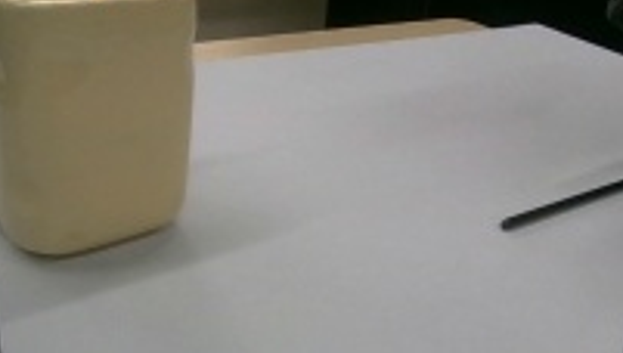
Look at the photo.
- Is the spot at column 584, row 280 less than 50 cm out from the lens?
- Yes
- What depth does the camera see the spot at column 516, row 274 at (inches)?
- I'd say 12.7 in.
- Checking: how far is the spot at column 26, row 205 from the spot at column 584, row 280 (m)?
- Just about 0.253 m.
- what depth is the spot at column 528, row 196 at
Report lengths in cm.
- 39.6 cm from the camera.
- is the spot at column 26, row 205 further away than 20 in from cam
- No
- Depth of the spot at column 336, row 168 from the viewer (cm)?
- 39.5 cm from the camera.
